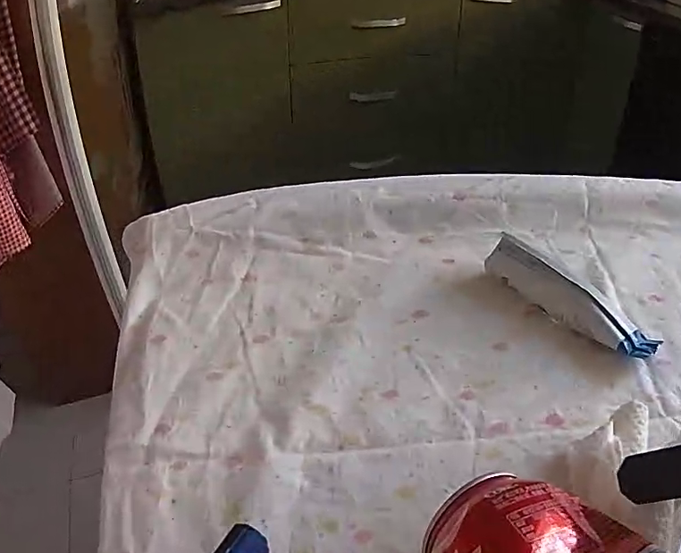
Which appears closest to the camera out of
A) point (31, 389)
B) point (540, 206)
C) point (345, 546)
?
point (345, 546)

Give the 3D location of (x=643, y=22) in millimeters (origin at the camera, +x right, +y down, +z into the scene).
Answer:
(721, -704, 1168)

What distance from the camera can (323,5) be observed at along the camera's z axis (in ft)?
4.33

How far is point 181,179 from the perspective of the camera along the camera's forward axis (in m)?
1.53

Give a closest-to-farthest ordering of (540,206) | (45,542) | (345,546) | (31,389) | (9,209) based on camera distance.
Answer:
(345,546) → (540,206) → (9,209) → (45,542) → (31,389)

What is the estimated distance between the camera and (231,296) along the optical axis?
0.36 metres

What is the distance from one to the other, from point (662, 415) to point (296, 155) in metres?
1.41

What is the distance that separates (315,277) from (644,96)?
1.26 m

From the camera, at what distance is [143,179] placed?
56.08 inches

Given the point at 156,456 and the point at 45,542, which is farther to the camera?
the point at 45,542

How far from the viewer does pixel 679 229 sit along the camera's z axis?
15.76 inches

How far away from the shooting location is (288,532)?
8.89 inches

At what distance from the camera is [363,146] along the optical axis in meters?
1.59

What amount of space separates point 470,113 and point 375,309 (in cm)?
138.4

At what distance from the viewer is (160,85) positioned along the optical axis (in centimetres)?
135.6

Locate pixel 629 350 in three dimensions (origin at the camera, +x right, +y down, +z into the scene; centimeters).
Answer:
(16.3, 3.9, 28.0)

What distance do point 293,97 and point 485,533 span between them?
1435 millimetres

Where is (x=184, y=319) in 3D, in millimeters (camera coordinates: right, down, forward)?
(-101, 24, 346)

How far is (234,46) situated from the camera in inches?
52.81

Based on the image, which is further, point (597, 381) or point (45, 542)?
point (45, 542)

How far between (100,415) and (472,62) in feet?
4.36

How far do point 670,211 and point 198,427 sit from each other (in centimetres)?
39.8

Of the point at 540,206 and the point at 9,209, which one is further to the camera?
the point at 9,209
